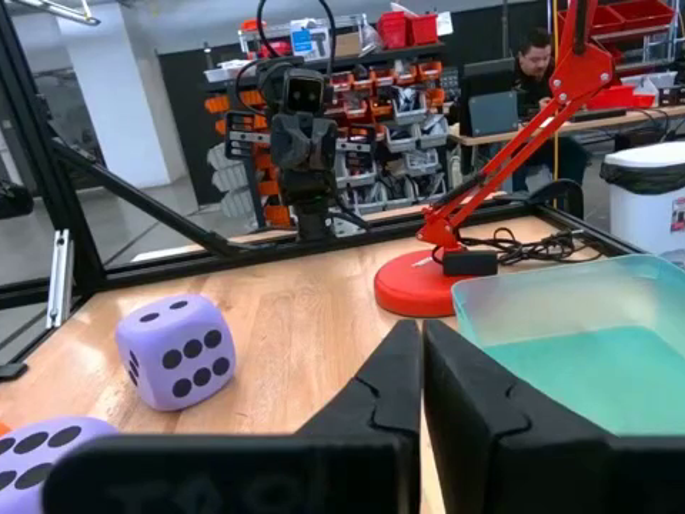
- the point at (63, 69) depth estimate: 4.833 metres
- z offset the point at (303, 142) from the point at (490, 283): 0.114 metres
- range to the point at (326, 137): 0.557 metres
- the point at (2, 30) compared to the point at (390, 366), nearer: the point at (390, 366)
